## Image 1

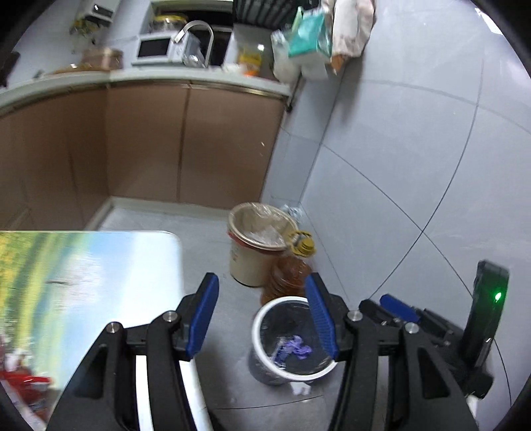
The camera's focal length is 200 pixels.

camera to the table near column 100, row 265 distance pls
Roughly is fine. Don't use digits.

two hundred fifty millimetres

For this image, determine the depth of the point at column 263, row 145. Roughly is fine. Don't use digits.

nine hundred forty-one millimetres

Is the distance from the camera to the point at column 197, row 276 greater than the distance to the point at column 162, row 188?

nope

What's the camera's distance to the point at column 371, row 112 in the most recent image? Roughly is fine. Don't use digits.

four hundred eighty-three millimetres

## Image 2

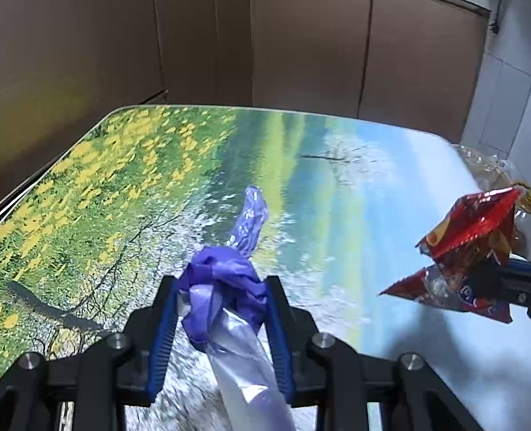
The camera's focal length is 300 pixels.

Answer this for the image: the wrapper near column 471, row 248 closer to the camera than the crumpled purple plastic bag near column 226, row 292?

nope

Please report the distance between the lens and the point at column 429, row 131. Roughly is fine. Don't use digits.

one thousand fifty-four millimetres

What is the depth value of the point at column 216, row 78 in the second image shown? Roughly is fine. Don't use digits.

eight hundred sixty-four millimetres

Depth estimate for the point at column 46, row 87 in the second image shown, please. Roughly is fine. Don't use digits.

three hundred twenty-nine millimetres

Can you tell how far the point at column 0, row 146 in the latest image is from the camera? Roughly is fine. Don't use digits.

two hundred eighty-two millimetres

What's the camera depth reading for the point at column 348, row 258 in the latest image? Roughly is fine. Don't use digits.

two hundred forty-nine millimetres

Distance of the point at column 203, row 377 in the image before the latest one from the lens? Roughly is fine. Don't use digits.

four hundred ninety-five millimetres

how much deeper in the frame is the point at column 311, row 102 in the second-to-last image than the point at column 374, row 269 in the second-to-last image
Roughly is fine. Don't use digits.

two hundred thirty millimetres

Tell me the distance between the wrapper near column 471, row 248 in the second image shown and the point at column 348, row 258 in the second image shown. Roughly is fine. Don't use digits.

one hundred twenty-one millimetres

